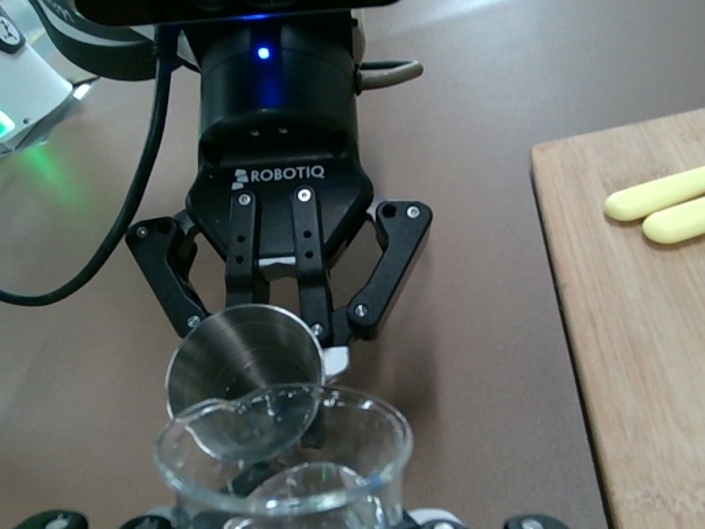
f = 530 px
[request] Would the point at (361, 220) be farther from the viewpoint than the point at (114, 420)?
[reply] no
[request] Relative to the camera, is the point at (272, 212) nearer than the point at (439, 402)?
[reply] yes
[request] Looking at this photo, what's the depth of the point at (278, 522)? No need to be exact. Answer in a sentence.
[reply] In this image, the depth of the point at (278, 522) is roughly 11 centimetres.
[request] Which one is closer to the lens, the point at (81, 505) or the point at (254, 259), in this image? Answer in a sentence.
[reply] Of the point at (254, 259) and the point at (81, 505), the one nearer the lens is the point at (254, 259).
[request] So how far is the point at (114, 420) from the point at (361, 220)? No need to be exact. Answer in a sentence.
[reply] The direct distance between the point at (114, 420) and the point at (361, 220) works out to 22 centimetres.
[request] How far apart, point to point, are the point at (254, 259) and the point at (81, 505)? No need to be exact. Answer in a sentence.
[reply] The point at (254, 259) and the point at (81, 505) sit about 20 centimetres from each other.
